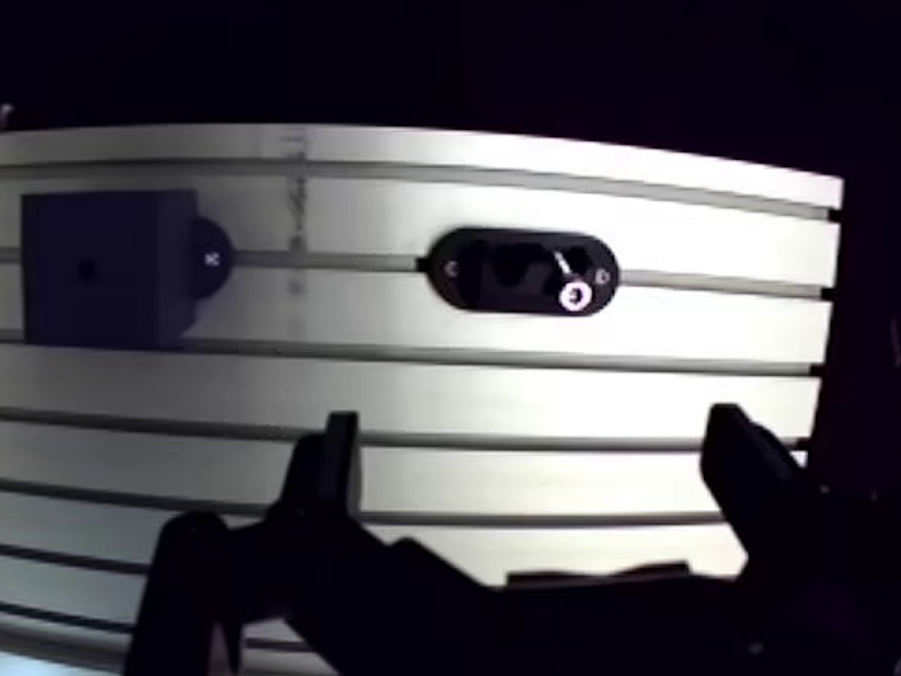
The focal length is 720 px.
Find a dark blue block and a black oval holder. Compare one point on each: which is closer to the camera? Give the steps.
Dark blue block: at (99, 269), depth ≈ 31.3 cm
Black oval holder: at (524, 272), depth ≈ 35.4 cm
Compare the depths: 31.3 < 35.4
Closer to the camera: dark blue block
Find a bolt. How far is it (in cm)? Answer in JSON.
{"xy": [572, 287], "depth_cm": 34.3}
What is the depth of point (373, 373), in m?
0.40
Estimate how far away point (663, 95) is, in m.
1.27
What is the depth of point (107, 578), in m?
0.42
